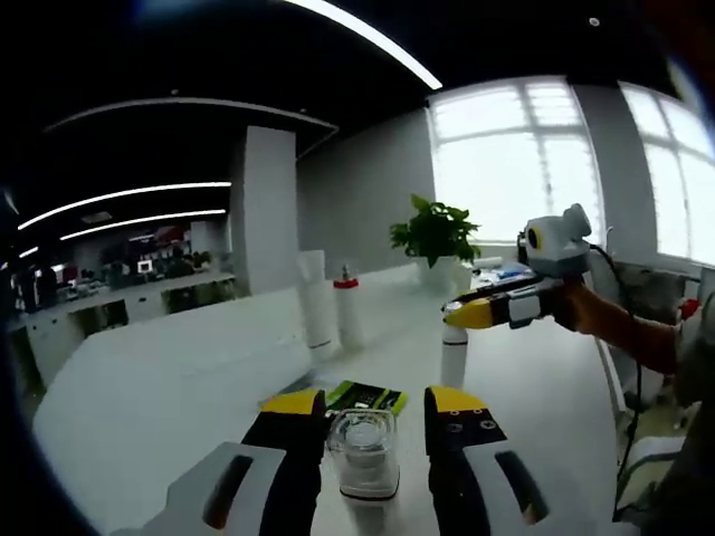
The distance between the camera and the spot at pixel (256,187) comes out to 2.46m.
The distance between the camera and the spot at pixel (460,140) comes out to 1.93m.
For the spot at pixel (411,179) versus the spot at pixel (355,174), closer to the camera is the spot at pixel (411,179).
